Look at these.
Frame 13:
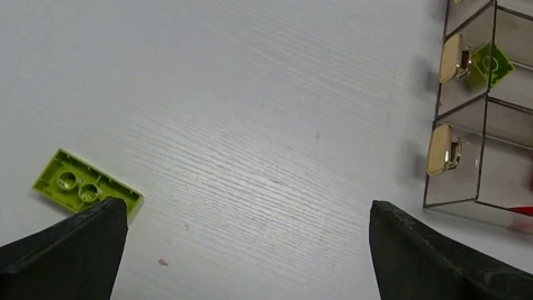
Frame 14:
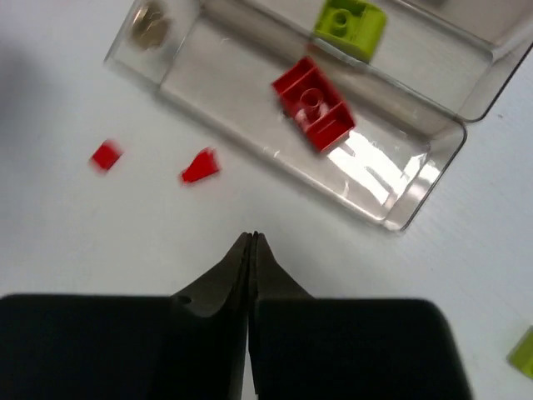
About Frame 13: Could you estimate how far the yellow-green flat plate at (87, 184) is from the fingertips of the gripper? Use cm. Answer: 18.2
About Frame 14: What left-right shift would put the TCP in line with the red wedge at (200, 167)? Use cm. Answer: left by 4.8
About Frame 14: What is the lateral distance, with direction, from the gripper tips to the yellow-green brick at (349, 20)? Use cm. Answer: right by 6.5
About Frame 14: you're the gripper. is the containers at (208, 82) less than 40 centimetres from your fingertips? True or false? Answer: True
